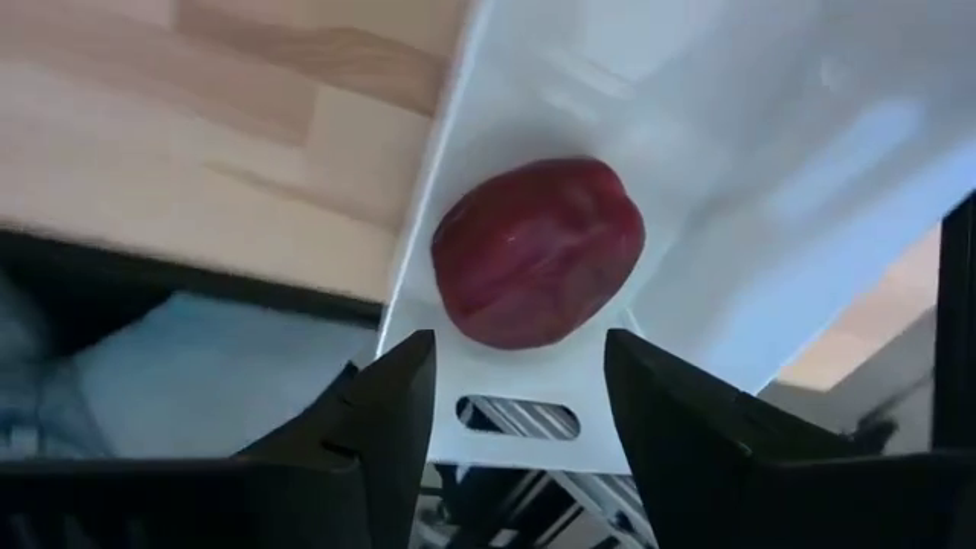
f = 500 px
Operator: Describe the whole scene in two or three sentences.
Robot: A smooth, dark red, lumpy object sits in a white tray that has a slot-shaped opening at its near end. Light wooden surfaces are visible on both sides of the tray, with a blurry pale blue area at the lower left. Two black gripper fingers reach in from the bottom of the view.
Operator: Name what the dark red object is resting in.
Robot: A white tray
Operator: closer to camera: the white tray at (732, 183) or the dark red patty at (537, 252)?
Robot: Should be the dark red patty.
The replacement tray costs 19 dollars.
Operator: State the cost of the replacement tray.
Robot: 19 dollars
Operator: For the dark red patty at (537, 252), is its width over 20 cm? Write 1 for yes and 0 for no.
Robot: 0
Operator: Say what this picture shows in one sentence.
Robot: A robot gripper's two dark fingers point towards a dark red, rounded object in a white tray.
